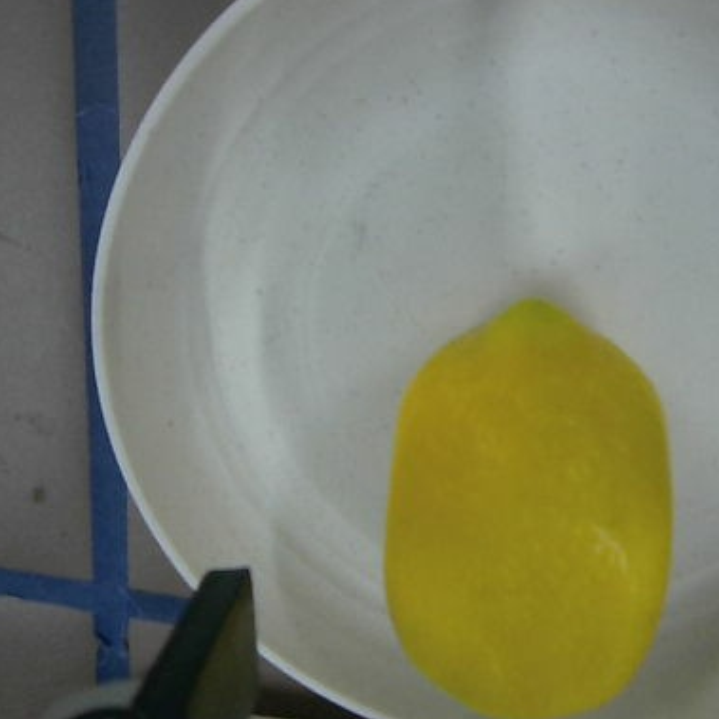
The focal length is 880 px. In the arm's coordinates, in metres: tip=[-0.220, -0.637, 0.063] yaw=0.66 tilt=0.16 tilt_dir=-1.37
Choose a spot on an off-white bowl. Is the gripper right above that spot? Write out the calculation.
Off-white bowl: at (634, 99)
Spot straight below the gripper: (516, 583)
Gap right in the picture ≈ 0.025 m
Gap up in the picture ≈ 0.083 m
Picture right, in the arm's axes = (cos(yaw), sin(yaw)) = (cos(0.66), sin(0.66)) = (0.790, 0.613)
Picture up, in the arm's axes = (-sin(yaw), cos(yaw)) = (-0.613, 0.790)
Move = gap right · picture right + gap up · picture up = 0.025 · (0.790, 0.613) + 0.083 · (-0.613, 0.790) = (-0.031, 0.081) m
New position = tip + move = (-0.220, -0.637) + (-0.031, 0.081) = (-0.251, -0.556) m
Length of the move = √((-0.031)² + 0.081²) = 0.087 m
Lined up (within 0.02 m)? 0.087 ≥ 0.02, so no
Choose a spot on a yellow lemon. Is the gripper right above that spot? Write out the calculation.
Yellow lemon: at (530, 494)
Spot straight below the gripper: (516, 583)
Gap right in the picture ≈ 0.003 m
Gap up in the picture ≈ 0.020 m
Picture right, in the arm's axes = (cos(yaw), sin(yaw)) = (cos(0.66), sin(0.66)) = (0.790, 0.613)
Picture up, in the arm's axes = (-sin(yaw), cos(yaw)) = (-0.613, 0.790)
Move = gap right · picture right + gap up · picture up = 0.003 · (0.790, 0.613) + 0.020 · (-0.613, 0.790) = (-0.010, 0.018) m
New position = tip + move = (-0.220, -0.637) + (-0.010, 0.018) = (-0.230, -0.619) m
Length of the move = √((-0.010)² + 0.018²) = 0.021 m
Lined up (within 0.02 m)? 0.021 ≥ 0.02, so no
